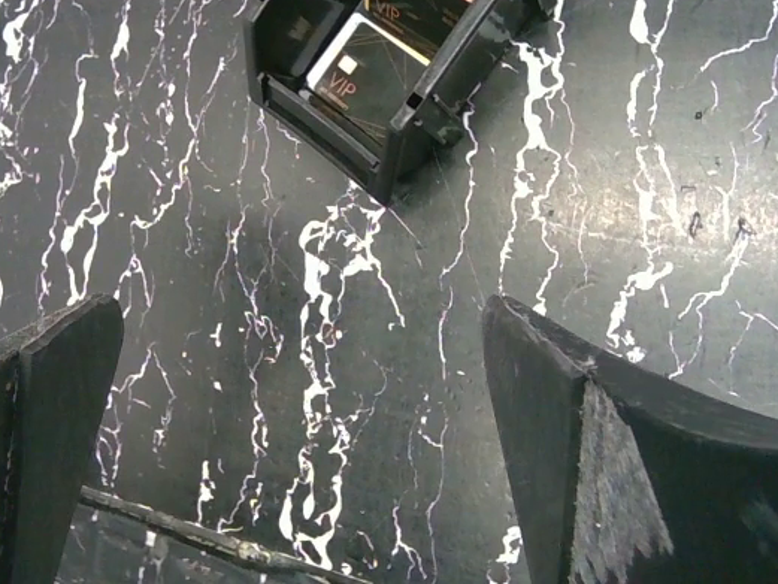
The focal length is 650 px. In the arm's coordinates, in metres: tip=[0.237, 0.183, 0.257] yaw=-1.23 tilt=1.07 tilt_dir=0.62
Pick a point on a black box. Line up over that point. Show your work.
Black box: pixel (305, 0)
Going straight down, the gripper lands at: (507, 310)
Offset right in the picture ≈ -0.098 m
Offset up in the picture ≈ 0.184 m
Picture right, in the arm's axes = (cos(yaw), sin(yaw)) = (cos(-1.23), sin(-1.23)) = (0.334, -0.942)
Picture up, in the arm's axes = (-sin(yaw), cos(yaw)) = (0.942, 0.334)
Move = offset right × picture right + offset up × picture up = -0.098 × (0.334, -0.942) + 0.184 × (0.942, 0.334) = (0.141, 0.154) m
Goal = tip + move = (0.237, 0.183) + (0.141, 0.154) = (0.378, 0.337) m
Distance to move = √(0.141² + 0.154²) = 0.209 m
Lined up to begin with (within 0.02 m)? 0.209 ≥ 0.02, so no
